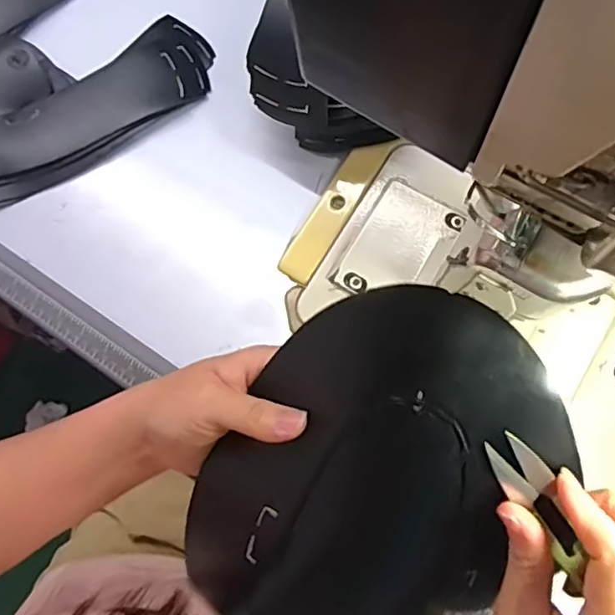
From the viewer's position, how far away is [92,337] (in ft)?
1.61

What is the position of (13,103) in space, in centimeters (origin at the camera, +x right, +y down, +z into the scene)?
(-26.5, -18.7, 51.7)

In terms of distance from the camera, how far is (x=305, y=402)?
11.47 inches

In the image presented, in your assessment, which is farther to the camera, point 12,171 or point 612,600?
point 12,171

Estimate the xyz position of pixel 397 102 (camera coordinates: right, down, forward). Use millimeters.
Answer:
(25, -57, 158)

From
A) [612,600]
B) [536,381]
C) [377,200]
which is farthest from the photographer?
[377,200]

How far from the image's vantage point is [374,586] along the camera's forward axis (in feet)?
0.95

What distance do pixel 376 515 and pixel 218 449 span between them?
0.09m

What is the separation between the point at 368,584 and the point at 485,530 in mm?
58

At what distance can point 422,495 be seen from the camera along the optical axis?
28.1 cm

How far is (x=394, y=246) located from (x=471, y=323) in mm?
207

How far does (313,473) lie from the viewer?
0.29 m

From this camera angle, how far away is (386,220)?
1.551ft

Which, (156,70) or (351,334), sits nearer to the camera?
(351,334)

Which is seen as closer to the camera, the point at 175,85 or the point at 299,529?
the point at 299,529

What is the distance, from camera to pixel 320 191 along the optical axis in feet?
1.66

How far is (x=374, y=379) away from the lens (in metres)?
0.28

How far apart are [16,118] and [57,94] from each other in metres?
0.04

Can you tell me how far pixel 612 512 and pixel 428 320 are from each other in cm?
10.6

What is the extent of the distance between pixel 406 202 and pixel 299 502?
10.42 inches

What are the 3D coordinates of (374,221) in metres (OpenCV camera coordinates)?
(0.055, -0.073, 0.475)

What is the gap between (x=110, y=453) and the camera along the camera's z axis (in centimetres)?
34.2

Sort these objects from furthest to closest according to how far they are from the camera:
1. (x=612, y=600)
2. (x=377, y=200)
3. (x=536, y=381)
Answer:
(x=377, y=200)
(x=536, y=381)
(x=612, y=600)
